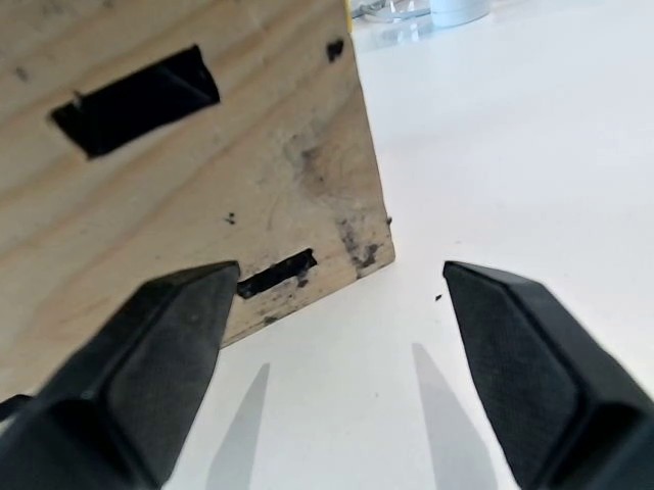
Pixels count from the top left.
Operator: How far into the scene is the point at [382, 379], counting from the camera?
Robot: 122 millimetres.
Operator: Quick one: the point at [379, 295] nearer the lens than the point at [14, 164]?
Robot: No.
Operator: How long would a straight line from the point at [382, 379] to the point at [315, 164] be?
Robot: 85 millimetres.
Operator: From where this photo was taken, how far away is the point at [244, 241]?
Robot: 118 millimetres.
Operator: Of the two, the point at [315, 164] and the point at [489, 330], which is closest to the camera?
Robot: The point at [489, 330].
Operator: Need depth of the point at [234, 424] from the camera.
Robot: 128 millimetres.
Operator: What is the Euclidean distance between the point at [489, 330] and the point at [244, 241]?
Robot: 87 millimetres.
